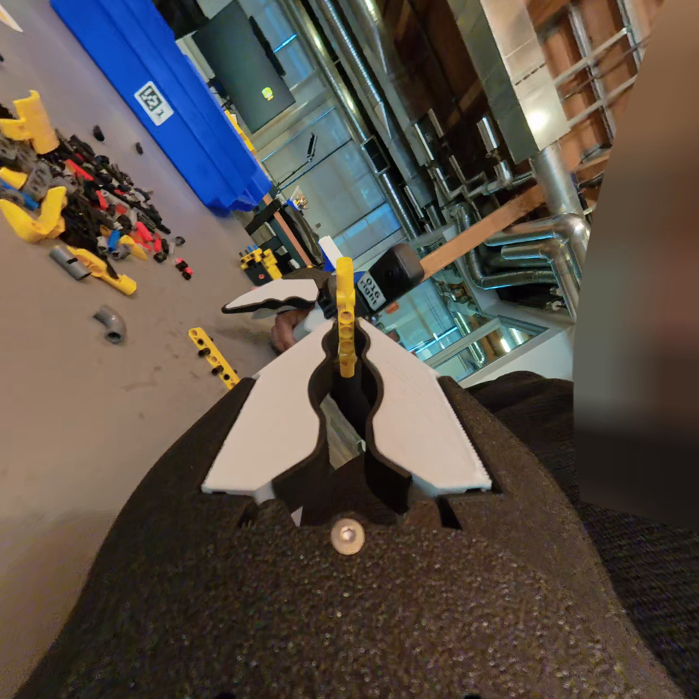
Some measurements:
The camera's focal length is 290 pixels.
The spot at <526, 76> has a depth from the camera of 2.08 m.
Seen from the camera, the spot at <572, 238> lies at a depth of 2.21 m.
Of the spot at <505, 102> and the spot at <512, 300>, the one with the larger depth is the spot at <512, 300>.
